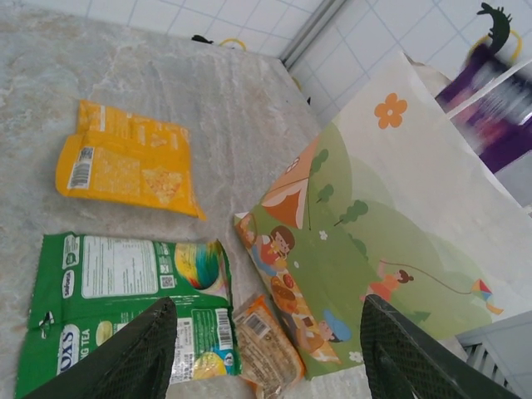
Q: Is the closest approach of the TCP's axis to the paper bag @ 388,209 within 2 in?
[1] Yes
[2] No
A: 2
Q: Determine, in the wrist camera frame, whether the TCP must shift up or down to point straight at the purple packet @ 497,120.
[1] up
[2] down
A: 1
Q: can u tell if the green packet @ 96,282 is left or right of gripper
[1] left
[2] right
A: 1
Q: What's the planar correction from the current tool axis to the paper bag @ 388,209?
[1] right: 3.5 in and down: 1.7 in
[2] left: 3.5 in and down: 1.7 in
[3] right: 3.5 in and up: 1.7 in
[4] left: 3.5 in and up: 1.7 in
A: 1
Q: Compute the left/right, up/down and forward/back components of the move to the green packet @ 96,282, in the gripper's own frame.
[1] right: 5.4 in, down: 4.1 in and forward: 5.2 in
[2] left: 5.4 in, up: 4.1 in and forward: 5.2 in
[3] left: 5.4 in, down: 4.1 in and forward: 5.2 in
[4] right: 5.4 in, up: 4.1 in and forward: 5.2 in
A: 3
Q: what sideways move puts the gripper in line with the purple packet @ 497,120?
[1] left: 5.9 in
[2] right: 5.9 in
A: 2
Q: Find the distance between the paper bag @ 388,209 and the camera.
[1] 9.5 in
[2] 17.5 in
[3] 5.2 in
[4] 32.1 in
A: 1
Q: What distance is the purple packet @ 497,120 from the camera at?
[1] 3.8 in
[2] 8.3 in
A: 2
